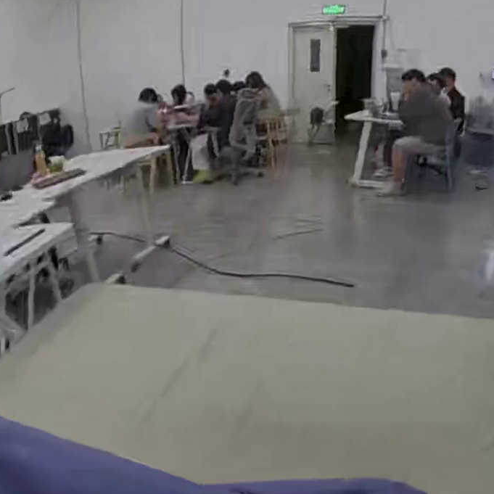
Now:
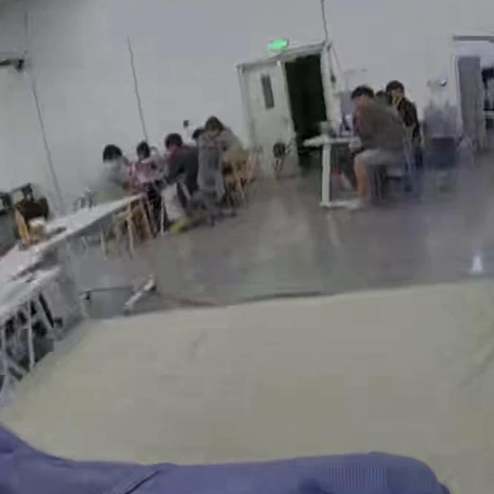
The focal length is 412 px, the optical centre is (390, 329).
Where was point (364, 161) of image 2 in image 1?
[403, 147]
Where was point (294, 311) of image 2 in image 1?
[317, 318]
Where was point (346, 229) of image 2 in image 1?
[372, 212]
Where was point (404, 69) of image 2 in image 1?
[458, 56]
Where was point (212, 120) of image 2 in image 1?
[254, 76]
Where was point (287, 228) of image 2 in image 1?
[313, 200]
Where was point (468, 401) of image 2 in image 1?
[491, 466]
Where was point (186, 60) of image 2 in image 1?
[237, 9]
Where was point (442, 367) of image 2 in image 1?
[469, 420]
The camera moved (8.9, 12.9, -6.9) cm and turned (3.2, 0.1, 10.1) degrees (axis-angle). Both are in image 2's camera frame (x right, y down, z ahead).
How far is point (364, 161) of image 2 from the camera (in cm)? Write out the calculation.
Same point in image 1: (403, 147)
Lens distortion: too large to triangulate
Estimated depth ≈ 381.7 cm
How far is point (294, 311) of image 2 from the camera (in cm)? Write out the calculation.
Same point in image 1: (317, 318)
Lens distortion: small
Without the rotation = (317, 318) rotated by (-3.2, -0.1, -10.1) degrees = (317, 354)
Disparity in y = 354 - 311 = 43 px
Pixels from centre = 354 - 329 = 25 px
Depth = (focal length × move down - pixels from centre × move ahead) / disparity = (412 × 12.9 - 25 × (-6.9)) / 43 = (5314.8 - (-172.5)) / 43 = 5487.3 / 43 = 127.6 cm
